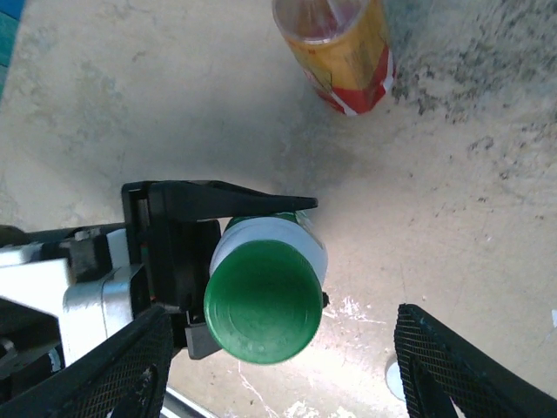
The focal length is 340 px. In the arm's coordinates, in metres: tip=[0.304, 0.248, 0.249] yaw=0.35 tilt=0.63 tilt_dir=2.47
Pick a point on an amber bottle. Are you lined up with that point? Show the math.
Amber bottle: pixel (349, 61)
Going straight down, the gripper lands at: (302, 309)
Error right in the picture ≈ -0.003 m
Error up in the picture ≈ 0.136 m
Picture right, in the arm's axes = (cos(yaw), sin(yaw)) = (cos(0.35), sin(0.35)) = (0.939, 0.343)
Picture up, in the arm's axes = (-sin(yaw), cos(yaw)) = (-0.343, 0.939)
Move = error right × picture right + error up × picture up = -0.003 × (0.939, 0.343) + 0.136 × (-0.343, 0.939) = (-0.049, 0.127) m
Goal = tip + move = (0.304, 0.248) + (-0.049, 0.127) = (0.255, 0.375) m
Length of the move = √((-0.049)² + 0.127²) = 0.136 m
Lined up (within 0.02 m)? 0.136 ≥ 0.02, so no
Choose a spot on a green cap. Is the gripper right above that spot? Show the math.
Green cap: pixel (260, 301)
Going straight down, the gripper lands at: (302, 309)
Error right in the picture ≈ -0.013 m
Error up in the picture ≈ 0.002 m
Picture right, in the arm's axes = (cos(yaw), sin(yaw)) = (cos(0.35), sin(0.35)) = (0.939, 0.343)
Picture up, in the arm's axes = (-sin(yaw), cos(yaw)) = (-0.343, 0.939)
Move = error right × picture right + error up × picture up = -0.013 × (0.939, 0.343) + 0.002 × (-0.343, 0.939) = (-0.013, -0.003) m
Goal = tip + move = (0.304, 0.248) + (-0.013, -0.003) = (0.291, 0.245) m
Length of the move = √((-0.013)² + (-0.003)²) = 0.013 m
Lined up (within 0.02 m)? 0.013 < 0.02, so yes
